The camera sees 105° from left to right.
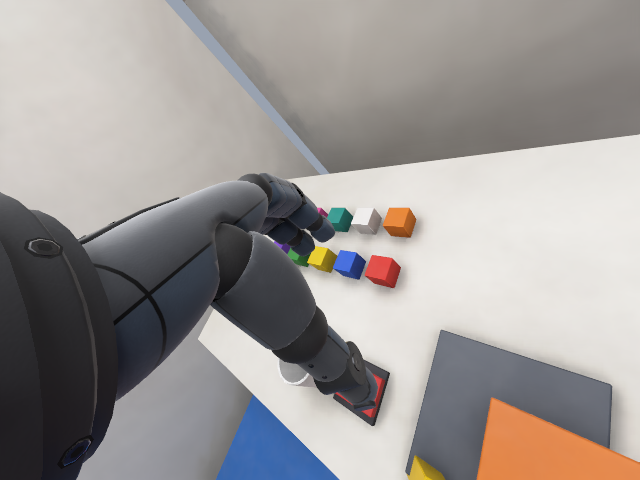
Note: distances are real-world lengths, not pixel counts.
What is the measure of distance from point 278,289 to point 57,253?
4.8 centimetres

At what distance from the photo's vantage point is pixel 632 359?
0.876 ft

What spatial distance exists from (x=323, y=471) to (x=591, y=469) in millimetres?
641

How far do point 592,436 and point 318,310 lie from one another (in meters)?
0.360

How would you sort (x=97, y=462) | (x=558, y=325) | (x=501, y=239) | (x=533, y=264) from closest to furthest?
(x=558, y=325) < (x=533, y=264) < (x=501, y=239) < (x=97, y=462)

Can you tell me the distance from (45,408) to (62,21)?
90.3cm

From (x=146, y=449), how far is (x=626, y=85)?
154.7cm

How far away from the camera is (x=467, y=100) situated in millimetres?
688

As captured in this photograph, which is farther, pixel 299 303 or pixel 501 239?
pixel 501 239

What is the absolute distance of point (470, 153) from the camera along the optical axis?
0.840 metres

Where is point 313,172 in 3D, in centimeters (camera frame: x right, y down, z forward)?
(-3.0, -31.2, 113.5)

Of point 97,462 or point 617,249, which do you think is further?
point 97,462

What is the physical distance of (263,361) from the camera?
22.42 inches

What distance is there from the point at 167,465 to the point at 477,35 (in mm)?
1479

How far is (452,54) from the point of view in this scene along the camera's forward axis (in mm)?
604

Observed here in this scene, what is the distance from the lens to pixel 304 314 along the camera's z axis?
3.21 inches

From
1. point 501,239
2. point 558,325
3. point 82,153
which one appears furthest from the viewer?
point 82,153

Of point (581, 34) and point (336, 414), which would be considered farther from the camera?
point (581, 34)

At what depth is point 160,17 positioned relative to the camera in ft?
2.208

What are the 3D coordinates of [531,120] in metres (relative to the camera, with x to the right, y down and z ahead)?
(0.576, -0.325, 0.668)

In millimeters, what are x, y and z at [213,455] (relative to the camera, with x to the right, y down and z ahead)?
(-392, 794, 905)

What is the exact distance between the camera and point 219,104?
806mm

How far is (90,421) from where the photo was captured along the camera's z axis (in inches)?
1.44
